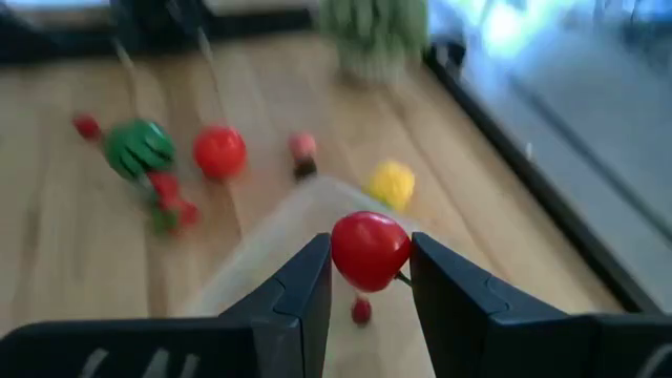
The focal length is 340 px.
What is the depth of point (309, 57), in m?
0.52
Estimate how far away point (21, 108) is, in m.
0.40
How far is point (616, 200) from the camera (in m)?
1.54
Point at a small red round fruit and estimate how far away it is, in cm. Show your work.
Pixel: (369, 250)
Edge pixels: (336, 222), (397, 272)
Size in pixels = √((397 - 336)² + (272 - 222)²) = 79 px
True size ≈ 2.4 cm
Depth = focal length · true size / size in pixels = 340 · 2.4 / 79 = 10.3 cm
